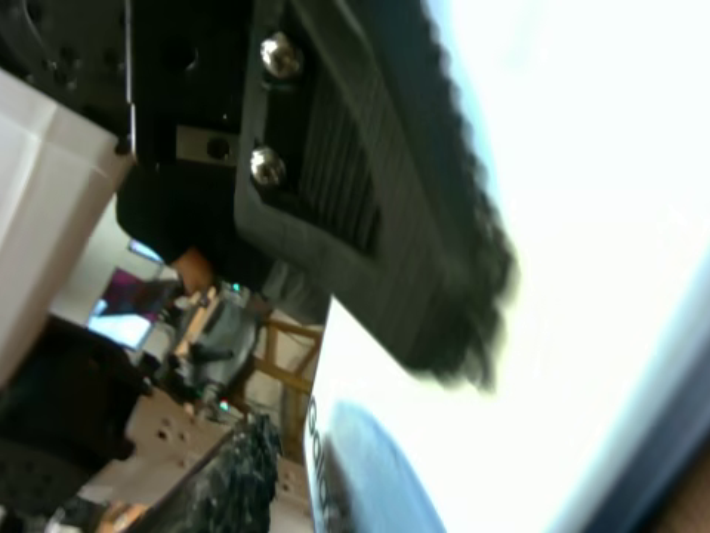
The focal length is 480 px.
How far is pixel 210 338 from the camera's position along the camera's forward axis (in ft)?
7.113

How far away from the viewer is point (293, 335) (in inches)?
89.94

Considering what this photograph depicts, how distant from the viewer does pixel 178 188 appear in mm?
1445

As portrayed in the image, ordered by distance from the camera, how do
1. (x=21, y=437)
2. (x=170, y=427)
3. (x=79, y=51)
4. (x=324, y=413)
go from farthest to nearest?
(x=170, y=427)
(x=21, y=437)
(x=79, y=51)
(x=324, y=413)

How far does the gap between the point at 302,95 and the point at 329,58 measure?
12 millimetres

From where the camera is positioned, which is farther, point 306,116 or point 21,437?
point 21,437

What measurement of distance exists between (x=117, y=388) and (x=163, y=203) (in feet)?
3.909

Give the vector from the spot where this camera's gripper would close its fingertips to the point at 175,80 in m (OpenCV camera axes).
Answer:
(-0.045, -0.078, 0.019)

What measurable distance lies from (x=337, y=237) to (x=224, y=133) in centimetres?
6.7

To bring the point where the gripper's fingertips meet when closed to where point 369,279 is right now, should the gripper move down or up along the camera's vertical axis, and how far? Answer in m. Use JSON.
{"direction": "up", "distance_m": 0.033}

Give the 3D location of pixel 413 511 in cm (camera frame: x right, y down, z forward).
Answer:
(0.8, 3.5, 6.7)

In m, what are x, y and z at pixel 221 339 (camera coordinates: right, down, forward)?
(-0.575, 0.316, 2.087)

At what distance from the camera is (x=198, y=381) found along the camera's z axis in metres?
1.845

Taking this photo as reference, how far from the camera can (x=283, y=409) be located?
2.287 m

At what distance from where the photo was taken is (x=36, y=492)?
286mm

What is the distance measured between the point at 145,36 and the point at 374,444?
0.100 meters

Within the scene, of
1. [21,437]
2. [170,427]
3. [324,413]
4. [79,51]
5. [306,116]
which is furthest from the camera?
[170,427]

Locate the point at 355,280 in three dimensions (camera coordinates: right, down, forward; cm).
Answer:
(0.0, 0.2, 6.5)

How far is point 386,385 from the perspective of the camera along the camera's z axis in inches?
3.03

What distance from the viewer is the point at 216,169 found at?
0.410 ft

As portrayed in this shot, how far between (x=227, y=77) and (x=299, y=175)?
51 millimetres

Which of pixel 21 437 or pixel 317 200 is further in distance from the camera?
pixel 21 437

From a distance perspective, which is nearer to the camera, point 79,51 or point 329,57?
point 329,57

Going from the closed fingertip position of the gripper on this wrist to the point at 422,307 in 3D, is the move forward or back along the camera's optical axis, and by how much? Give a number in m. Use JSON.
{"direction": "back", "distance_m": 0.043}

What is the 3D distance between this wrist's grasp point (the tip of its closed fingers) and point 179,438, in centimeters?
27.4

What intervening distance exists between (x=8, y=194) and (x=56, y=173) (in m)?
0.025

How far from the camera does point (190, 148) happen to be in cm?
12.1
